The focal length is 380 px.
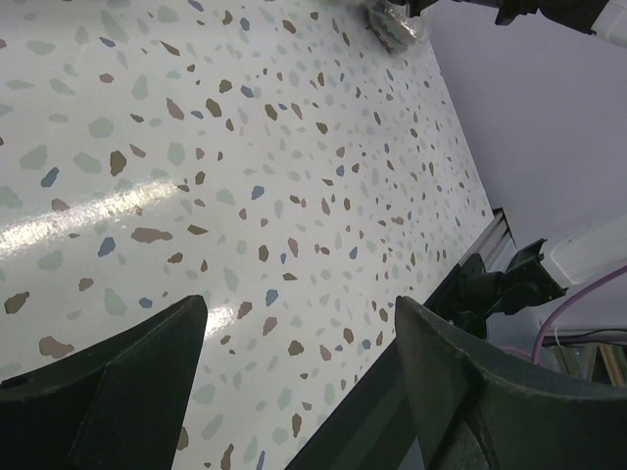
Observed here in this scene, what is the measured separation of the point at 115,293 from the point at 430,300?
1.405 feet

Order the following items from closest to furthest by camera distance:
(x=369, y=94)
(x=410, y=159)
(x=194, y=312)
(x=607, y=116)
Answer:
1. (x=194, y=312)
2. (x=369, y=94)
3. (x=410, y=159)
4. (x=607, y=116)

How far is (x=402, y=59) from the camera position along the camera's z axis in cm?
64.5

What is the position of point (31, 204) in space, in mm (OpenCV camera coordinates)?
(-186, -22, 244)

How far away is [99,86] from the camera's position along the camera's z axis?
288mm

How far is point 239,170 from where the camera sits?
1.197 feet

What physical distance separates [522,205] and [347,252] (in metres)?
0.528

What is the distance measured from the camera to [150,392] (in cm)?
9.7

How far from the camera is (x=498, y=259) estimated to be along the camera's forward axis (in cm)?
75.8

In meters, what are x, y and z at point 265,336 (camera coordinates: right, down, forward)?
(-0.049, 0.090, 0.350)

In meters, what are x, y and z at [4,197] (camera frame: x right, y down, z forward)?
(-0.196, -0.025, 0.235)

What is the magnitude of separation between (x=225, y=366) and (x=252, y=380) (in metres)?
0.030

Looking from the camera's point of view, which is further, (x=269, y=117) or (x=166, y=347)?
(x=269, y=117)

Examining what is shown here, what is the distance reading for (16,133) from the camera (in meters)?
0.246

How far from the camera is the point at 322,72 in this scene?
48.4cm

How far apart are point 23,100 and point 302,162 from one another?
25.0cm

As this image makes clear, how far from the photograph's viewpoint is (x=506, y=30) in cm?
69.1

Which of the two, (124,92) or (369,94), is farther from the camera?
(369,94)

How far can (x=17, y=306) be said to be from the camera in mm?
229

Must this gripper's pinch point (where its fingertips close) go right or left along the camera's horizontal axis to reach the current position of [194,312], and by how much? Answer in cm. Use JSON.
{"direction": "left", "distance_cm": 3.6}

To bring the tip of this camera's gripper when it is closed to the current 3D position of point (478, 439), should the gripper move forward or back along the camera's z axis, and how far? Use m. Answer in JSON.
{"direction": "back", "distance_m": 0.075}

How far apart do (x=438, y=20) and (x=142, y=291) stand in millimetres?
758

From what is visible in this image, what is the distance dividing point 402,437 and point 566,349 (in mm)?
718

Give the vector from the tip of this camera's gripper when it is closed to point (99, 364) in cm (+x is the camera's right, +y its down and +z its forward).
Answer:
(-3.9, 0.3, -6.7)

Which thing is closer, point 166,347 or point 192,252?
point 166,347

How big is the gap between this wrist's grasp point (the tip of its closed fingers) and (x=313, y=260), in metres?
0.262

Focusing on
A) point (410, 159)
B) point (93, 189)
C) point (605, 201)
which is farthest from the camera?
point (605, 201)
